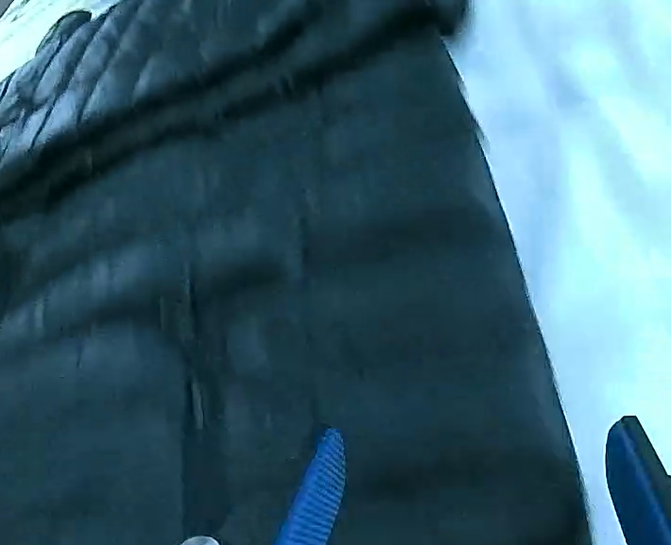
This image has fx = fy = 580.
Q: Measure how far pixel column 443, row 246 and pixel column 385, row 160 are from each other. (in mm) No need to be exact.
A: 45 mm
Q: Is pixel column 385, row 160 more than 420 mm from where the picture was taken? (Y/N)
A: N
Q: Which is farther out, pixel column 39, row 66 or pixel column 519, row 154?
A: pixel column 39, row 66
